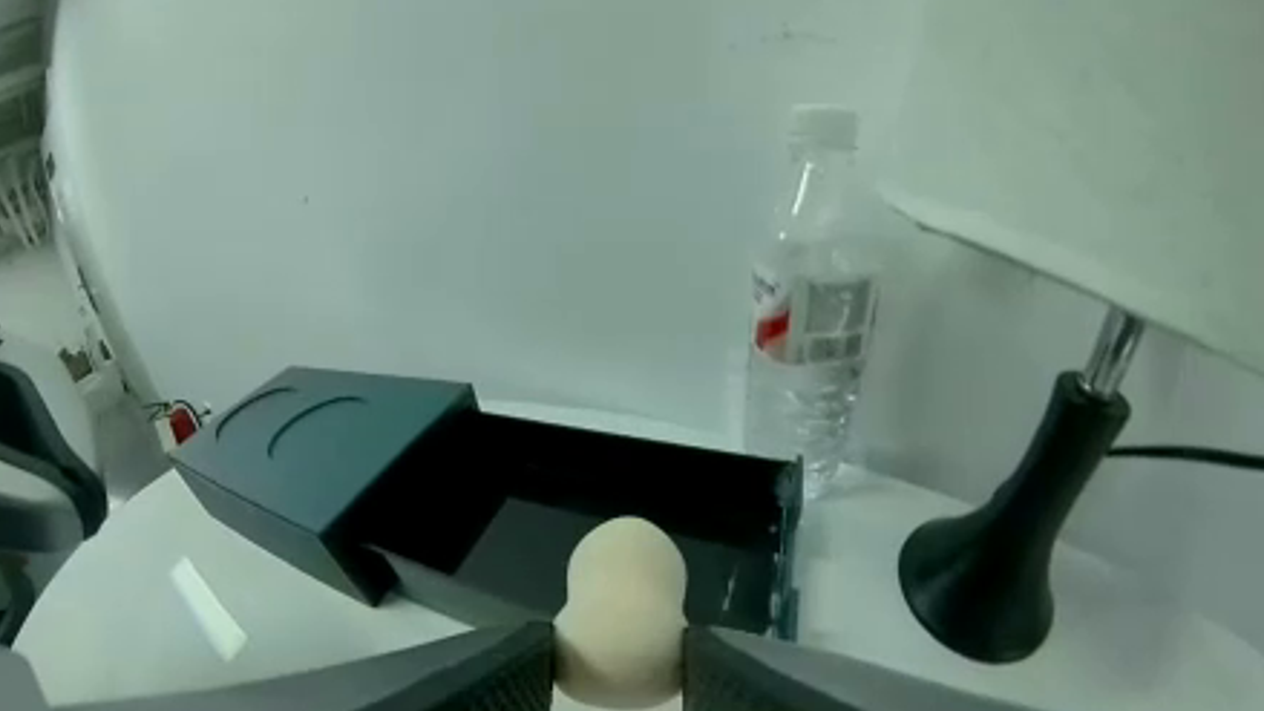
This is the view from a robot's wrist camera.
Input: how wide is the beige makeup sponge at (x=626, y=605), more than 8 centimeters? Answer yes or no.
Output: No
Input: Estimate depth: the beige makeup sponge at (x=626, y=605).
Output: 116 millimeters
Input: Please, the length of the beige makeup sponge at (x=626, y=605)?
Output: 55 millimeters
